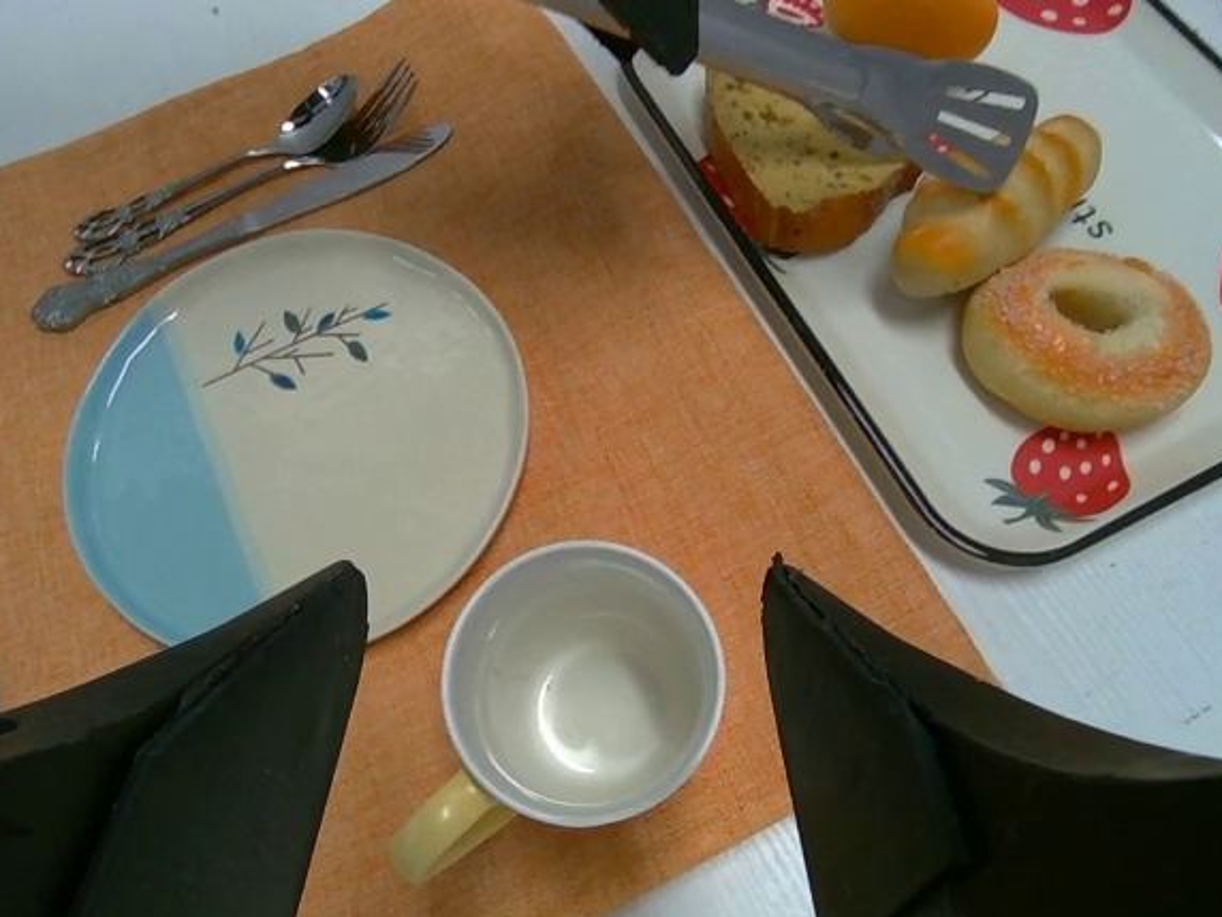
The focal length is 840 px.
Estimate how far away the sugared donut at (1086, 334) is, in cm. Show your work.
Physical size ≈ 8.0 cm
Endpoints: (1086, 251), (1086, 432)
Apparent size = 432 - 251 = 181 px
Depth = focal length · physical size / apparent size = 840 · 8.0 / 181 = 37.1 cm
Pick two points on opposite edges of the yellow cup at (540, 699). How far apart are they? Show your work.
Physical size ≈ 7.5 cm
Endpoints: (500, 568), (579, 826)
Apparent size = √((579 - 500)² + (826 - 568)²) = 270 px
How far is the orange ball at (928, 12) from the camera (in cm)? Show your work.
Physical size ≈ 8.2 cm
Endpoints: (825, 12), (996, 12)
Apparent size = 996 - 825 = 171 px
Depth = focal length · physical size / apparent size = 840 · 8.2 / 171 = 40.3 cm
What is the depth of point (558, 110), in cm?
43.4
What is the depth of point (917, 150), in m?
0.33
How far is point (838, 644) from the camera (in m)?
0.11
